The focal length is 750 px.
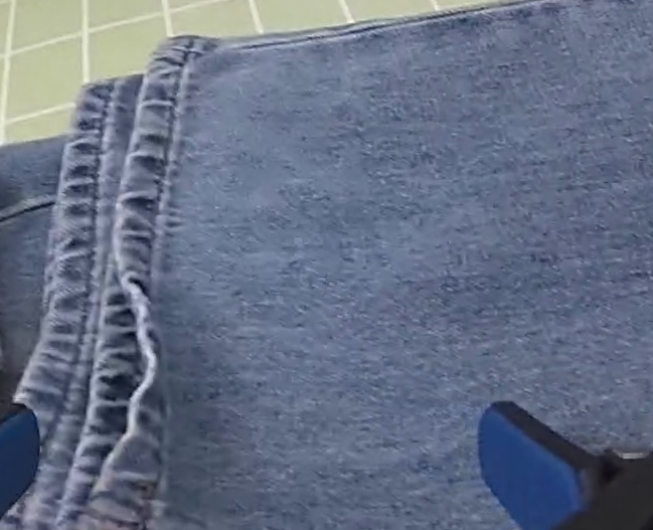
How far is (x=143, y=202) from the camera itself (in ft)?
0.747

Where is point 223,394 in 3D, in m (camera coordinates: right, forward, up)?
(-0.027, 0.195, -0.035)

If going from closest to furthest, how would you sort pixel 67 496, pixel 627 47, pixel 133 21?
pixel 67 496, pixel 627 47, pixel 133 21

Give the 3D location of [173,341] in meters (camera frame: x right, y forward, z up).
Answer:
(-0.043, 0.205, -0.022)

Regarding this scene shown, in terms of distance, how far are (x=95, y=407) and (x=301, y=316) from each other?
2.44 inches

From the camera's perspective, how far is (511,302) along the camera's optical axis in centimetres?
20.3

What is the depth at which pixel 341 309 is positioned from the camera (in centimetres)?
20.6

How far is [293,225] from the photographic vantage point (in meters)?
0.222

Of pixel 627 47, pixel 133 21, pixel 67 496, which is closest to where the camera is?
pixel 67 496

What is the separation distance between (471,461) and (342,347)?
0.153 feet

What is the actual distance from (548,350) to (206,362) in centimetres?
9.3

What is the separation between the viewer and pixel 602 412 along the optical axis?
7.15 inches

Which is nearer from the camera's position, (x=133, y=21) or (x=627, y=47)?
(x=627, y=47)

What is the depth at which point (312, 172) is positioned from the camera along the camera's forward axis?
0.759 ft

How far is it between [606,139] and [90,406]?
0.562ft

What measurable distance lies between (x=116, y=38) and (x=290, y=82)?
10.5cm

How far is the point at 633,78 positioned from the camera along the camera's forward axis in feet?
0.738

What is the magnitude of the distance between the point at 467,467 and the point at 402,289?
5.4 centimetres

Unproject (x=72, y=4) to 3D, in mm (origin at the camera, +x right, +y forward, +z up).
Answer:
(-119, 322, 123)

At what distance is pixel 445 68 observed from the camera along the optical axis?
0.794 ft

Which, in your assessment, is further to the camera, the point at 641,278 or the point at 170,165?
the point at 170,165

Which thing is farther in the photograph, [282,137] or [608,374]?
[282,137]

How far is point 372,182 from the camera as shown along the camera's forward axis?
228 mm
